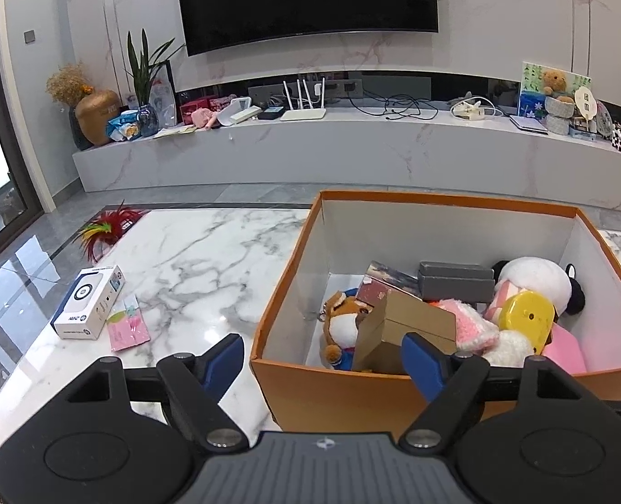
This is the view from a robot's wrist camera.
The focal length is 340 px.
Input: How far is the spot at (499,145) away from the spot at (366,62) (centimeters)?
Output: 69.7 centimetres
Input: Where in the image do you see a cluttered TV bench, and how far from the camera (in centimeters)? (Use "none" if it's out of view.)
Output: (369,146), 136.8 centimetres
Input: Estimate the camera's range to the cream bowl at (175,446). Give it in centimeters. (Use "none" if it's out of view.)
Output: none
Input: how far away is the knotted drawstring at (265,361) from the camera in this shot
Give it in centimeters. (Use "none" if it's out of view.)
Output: none
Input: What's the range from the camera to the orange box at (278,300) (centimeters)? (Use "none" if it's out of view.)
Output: The orange box at (278,300) sits about 22.8 centimetres away.
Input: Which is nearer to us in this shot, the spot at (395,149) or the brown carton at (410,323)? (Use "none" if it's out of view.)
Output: The brown carton at (410,323).
